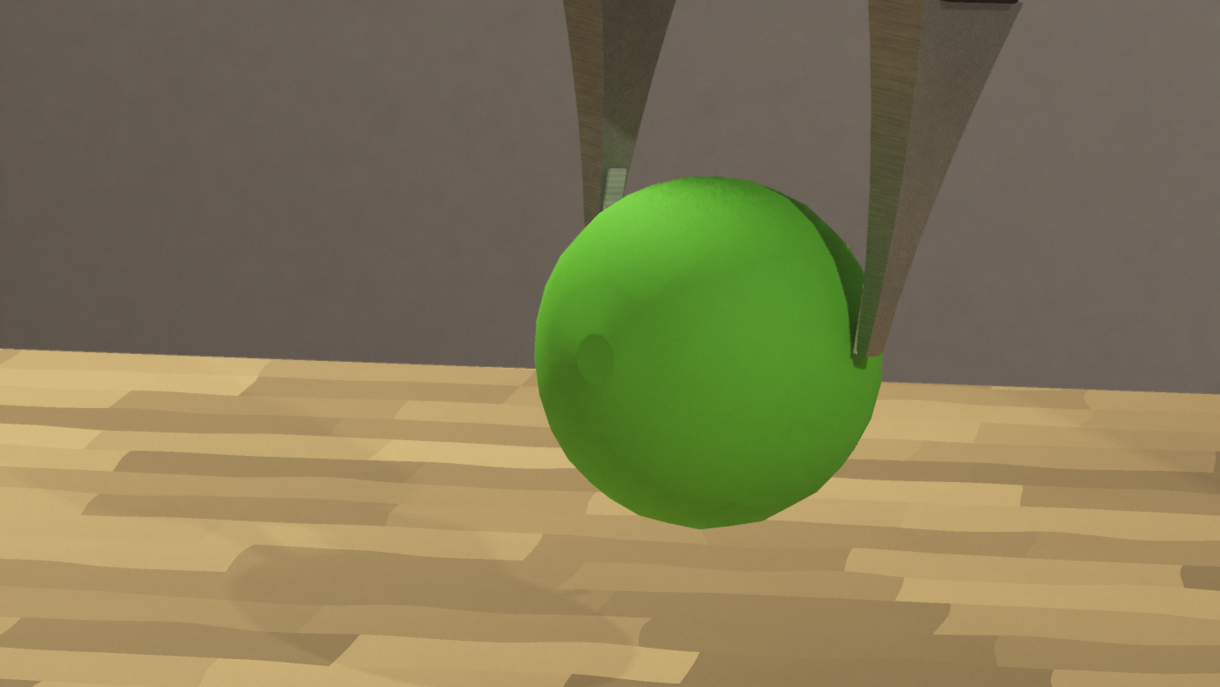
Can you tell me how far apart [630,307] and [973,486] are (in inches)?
12.47

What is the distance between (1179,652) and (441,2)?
2818mm

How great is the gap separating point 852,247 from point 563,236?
0.285 m

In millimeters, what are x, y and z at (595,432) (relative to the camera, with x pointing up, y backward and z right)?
(-19, -888, -3)

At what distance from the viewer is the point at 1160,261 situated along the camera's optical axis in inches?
138.82

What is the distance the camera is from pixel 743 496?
887mm

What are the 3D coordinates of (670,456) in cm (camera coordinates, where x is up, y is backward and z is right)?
(-2.4, -88.0, 1.3)

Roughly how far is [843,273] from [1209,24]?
2.630 metres

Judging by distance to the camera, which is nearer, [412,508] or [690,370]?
[690,370]

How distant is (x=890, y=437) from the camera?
123.6cm

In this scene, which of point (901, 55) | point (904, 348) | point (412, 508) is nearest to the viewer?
point (901, 55)

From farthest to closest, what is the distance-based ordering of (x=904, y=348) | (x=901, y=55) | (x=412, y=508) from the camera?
(x=904, y=348)
(x=412, y=508)
(x=901, y=55)

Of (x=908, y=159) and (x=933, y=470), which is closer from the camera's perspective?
(x=908, y=159)

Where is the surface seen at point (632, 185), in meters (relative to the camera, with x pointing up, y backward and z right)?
(0.142, -3.733, 0.020)

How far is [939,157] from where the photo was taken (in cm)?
87.3

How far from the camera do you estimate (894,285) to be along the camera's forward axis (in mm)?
879

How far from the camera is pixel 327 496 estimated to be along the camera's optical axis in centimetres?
116.2

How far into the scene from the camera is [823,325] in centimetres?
88.0

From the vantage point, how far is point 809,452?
886 mm

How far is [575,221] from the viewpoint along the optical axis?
148.22 inches

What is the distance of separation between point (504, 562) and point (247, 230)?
9.355 feet

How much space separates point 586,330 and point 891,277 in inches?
2.60

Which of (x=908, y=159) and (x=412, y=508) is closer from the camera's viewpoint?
(x=908, y=159)
